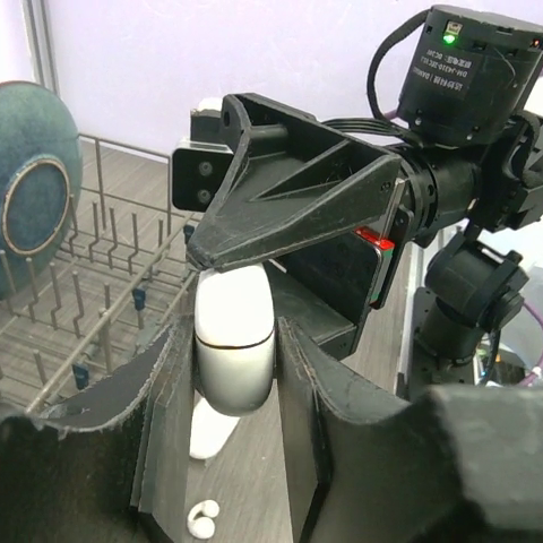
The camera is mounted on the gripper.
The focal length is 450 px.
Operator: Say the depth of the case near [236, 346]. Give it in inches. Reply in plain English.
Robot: That's 5 inches.
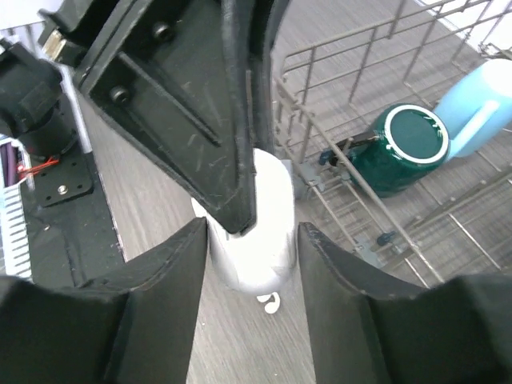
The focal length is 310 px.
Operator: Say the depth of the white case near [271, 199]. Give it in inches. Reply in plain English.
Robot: That's 5 inches.
